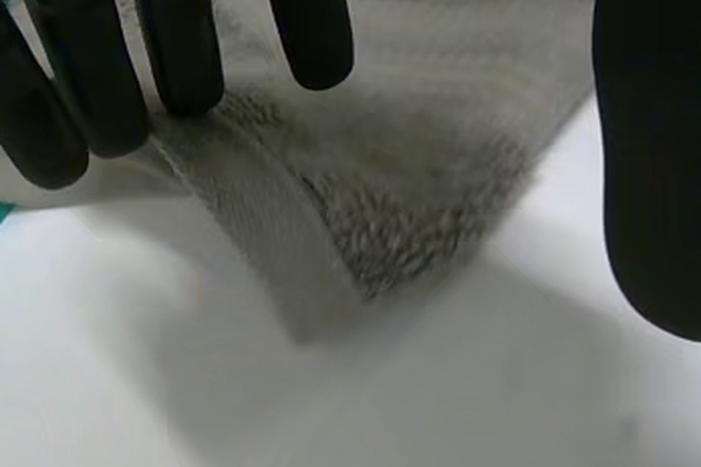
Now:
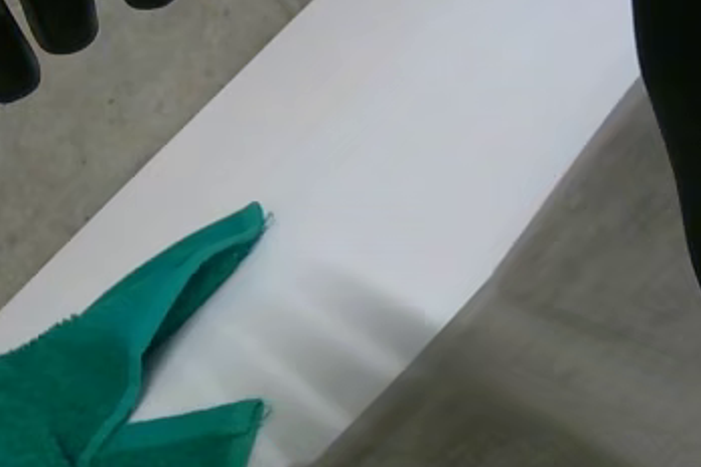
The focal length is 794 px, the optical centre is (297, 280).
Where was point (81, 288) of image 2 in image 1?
out of view
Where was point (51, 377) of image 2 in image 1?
out of view
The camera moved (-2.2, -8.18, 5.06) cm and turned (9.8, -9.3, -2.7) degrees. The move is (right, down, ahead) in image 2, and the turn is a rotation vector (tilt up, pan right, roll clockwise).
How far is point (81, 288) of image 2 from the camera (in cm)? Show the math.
Same point in image 1: out of view, so can't triangulate
Estimated depth: about 49.6 cm
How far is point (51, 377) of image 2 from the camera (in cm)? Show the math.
Same point in image 1: out of view, so can't triangulate
Estimated depth: about 35.7 cm
